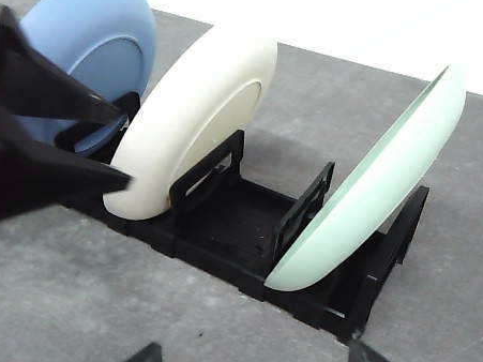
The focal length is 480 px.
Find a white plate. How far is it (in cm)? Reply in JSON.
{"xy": [207, 97], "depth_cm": 31.6}
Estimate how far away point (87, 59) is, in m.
0.381
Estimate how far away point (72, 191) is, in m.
0.267
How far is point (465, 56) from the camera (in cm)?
65.4
